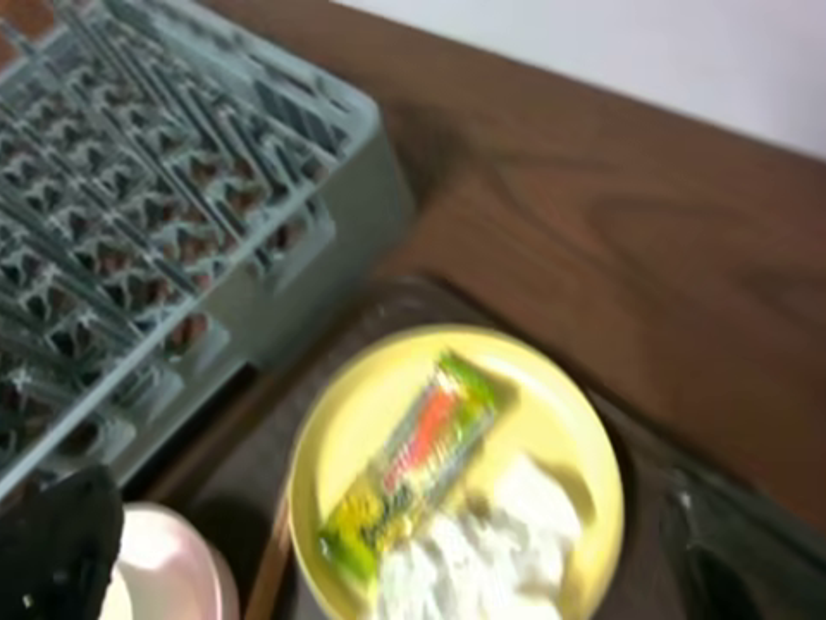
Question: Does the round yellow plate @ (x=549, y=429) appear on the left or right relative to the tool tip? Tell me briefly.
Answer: Right, no doubt.

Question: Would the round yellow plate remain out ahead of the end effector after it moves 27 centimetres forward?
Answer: No

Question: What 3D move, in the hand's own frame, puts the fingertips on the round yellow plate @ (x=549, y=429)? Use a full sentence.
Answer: The gripper should go 9.7 centimetres right, 12.6 centimetres down and 19.2 centimetres forward.

